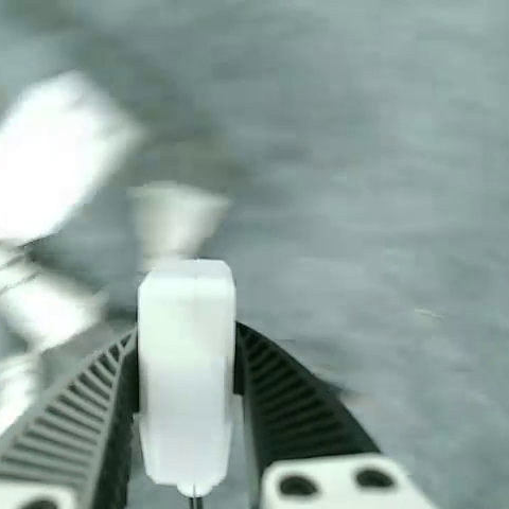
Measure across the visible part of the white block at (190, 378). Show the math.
Actual span: about 2.2 cm
Edges: (140, 378), (232, 378)
Apparent span = 232 - 140 = 92 px
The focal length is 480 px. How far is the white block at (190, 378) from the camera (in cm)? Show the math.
Distance = focal length * actual span / apparent span = 480 * 2.2 / 92 = 11.5 cm
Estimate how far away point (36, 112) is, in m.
0.169
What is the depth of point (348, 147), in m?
0.178
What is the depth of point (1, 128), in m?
0.169
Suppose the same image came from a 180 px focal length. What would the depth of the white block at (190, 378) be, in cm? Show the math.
Distance = focal length * actual span / apparent span = 180 * 2.2 / 92 = 4.3 cm
